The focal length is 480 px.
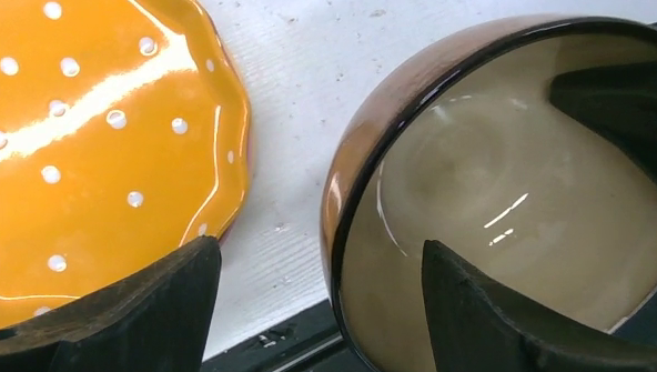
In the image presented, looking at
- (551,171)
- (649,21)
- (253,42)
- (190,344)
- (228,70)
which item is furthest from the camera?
(649,21)

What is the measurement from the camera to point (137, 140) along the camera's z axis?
24.8 cm

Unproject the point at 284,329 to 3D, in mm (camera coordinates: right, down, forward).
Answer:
(-29, 96, 320)

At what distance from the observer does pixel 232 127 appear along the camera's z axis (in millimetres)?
250

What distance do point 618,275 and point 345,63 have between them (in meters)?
0.201

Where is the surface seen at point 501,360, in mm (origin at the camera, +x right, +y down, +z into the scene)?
(27, 28, 75)

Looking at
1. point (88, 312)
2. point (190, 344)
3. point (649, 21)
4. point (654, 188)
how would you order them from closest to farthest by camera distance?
point (88, 312) → point (190, 344) → point (654, 188) → point (649, 21)

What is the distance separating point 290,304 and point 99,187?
5.51 inches

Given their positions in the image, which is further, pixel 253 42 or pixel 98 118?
pixel 253 42

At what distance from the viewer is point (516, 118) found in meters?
0.185

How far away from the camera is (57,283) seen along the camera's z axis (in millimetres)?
245

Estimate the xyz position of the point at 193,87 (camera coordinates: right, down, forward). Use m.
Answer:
(-0.070, -0.051, 0.252)

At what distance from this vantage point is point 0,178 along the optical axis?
235mm

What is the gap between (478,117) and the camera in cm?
18.6

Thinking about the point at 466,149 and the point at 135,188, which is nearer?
the point at 466,149

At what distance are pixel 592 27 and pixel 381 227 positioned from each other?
0.327ft

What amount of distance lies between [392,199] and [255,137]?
14.1 centimetres

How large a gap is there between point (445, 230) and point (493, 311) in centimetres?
11.3

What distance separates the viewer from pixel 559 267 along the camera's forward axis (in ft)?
0.613

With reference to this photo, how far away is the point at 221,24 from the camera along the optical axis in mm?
297

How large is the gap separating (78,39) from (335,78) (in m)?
0.147

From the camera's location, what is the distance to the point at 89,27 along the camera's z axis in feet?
0.783
